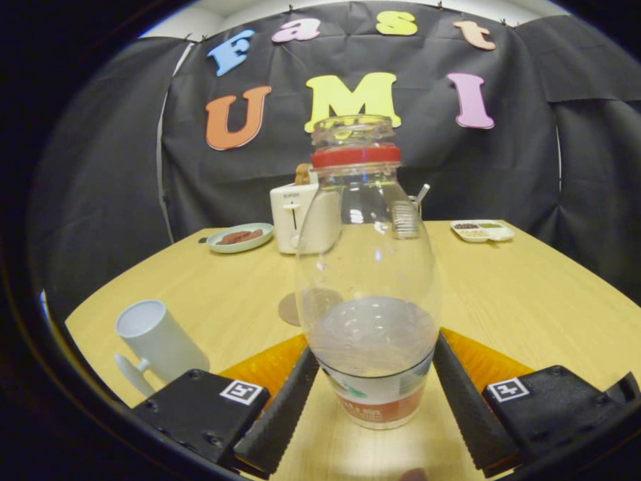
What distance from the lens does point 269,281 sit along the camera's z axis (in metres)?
0.422

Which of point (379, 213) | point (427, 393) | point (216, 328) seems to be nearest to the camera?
point (379, 213)

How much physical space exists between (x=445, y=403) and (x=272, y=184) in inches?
34.70

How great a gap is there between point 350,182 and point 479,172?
0.820m

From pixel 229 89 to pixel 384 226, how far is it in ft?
3.872

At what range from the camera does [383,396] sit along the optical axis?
92 mm

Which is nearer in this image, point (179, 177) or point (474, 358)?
point (474, 358)

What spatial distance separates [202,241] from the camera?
2.416 feet

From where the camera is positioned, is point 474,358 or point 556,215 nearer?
point 474,358

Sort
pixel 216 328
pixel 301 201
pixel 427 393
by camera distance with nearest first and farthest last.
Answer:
pixel 427 393, pixel 216 328, pixel 301 201

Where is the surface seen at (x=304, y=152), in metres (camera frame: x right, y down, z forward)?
(-0.071, -0.361, 0.803)

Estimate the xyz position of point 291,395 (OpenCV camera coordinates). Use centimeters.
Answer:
(-1.8, 7.7, 8.3)

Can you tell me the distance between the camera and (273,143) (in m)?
0.825

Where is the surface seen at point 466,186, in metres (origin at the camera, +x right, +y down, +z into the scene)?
(0.494, -0.222, 0.683)

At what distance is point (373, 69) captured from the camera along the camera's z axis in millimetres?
653

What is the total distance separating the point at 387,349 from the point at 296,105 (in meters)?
0.944

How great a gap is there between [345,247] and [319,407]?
0.195 m

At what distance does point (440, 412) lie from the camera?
0.132 meters

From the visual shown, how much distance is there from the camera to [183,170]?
97.1 centimetres

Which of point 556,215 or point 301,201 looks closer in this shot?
point 301,201

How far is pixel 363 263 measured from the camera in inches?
3.16

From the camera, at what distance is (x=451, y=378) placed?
8.3cm

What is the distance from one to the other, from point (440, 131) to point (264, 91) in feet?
2.376
